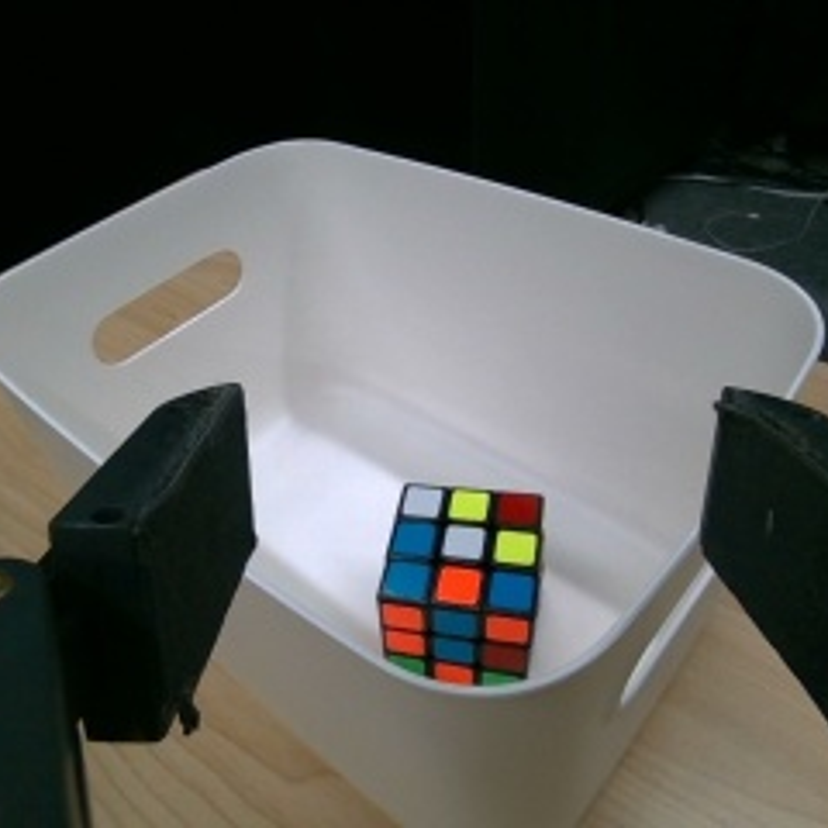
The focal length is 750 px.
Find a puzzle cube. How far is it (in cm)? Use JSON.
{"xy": [464, 543], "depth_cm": 27.6}
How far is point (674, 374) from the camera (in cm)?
28.5
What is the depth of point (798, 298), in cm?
22.8
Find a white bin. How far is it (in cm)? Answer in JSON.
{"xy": [470, 336], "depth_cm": 35.2}
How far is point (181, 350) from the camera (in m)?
0.354
